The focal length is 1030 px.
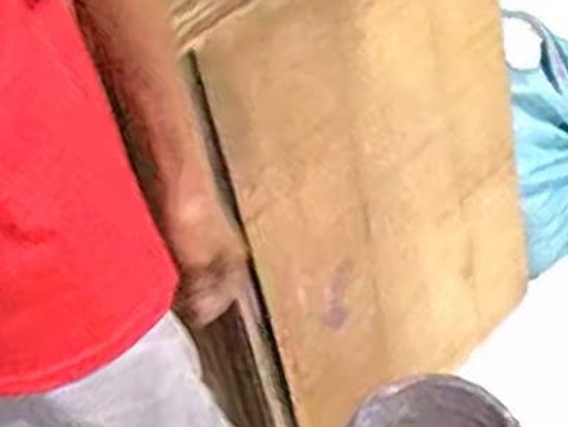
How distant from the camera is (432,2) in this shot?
1.426 meters

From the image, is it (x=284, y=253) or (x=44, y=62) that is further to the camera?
(x=284, y=253)

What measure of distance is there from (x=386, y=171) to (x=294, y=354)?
0.296 meters

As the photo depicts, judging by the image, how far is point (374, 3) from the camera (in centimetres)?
131.7

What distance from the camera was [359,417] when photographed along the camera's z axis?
5.046 ft

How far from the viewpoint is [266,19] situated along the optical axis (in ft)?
3.992

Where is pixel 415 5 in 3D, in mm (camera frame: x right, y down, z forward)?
(177, -279, 1397)

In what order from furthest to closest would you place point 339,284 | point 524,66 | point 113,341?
point 524,66 → point 339,284 → point 113,341

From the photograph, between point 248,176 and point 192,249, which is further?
point 248,176

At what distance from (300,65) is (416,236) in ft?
1.438

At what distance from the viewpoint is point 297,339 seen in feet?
4.611

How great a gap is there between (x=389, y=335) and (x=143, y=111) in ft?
2.504

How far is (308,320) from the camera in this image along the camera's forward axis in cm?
141.1

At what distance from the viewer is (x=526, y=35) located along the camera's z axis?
1987mm

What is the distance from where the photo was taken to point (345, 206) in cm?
140.9

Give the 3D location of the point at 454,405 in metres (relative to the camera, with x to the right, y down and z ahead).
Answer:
(0.260, 0.292, 1.539)

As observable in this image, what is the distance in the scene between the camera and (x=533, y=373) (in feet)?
5.957

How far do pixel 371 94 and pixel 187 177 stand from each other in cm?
46.7

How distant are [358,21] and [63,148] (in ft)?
1.962

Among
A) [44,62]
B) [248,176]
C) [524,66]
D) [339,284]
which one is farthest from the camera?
[524,66]

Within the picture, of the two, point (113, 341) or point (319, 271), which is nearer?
point (113, 341)

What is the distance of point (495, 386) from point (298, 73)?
0.771 m

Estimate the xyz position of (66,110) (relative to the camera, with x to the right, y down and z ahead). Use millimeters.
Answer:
(-159, -75, 770)
